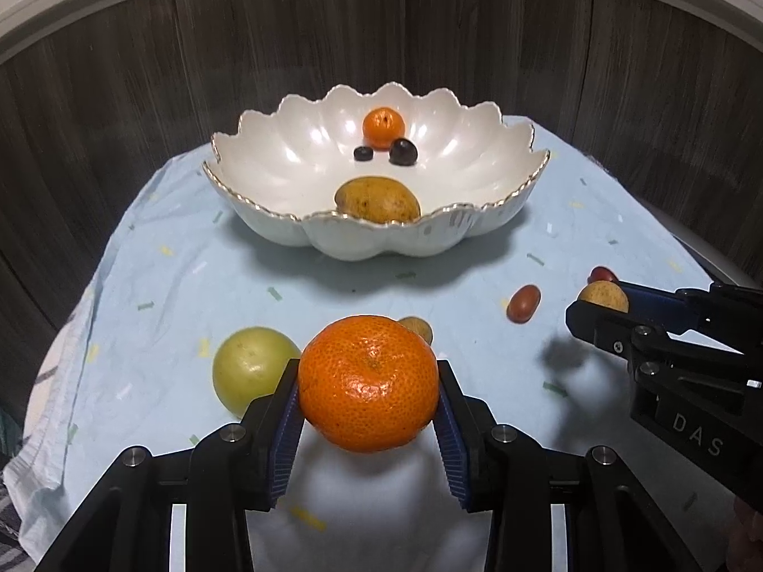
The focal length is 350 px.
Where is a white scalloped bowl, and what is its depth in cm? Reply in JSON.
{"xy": [279, 171], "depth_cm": 32.3}
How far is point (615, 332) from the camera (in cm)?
11.7
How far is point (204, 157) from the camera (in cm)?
39.3
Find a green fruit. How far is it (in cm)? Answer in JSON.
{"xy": [251, 361], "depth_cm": 14.2}
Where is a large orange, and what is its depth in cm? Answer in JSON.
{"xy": [366, 376], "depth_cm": 9.2}
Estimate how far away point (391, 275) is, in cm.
23.7
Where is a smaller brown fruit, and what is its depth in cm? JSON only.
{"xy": [519, 311], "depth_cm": 19.7}
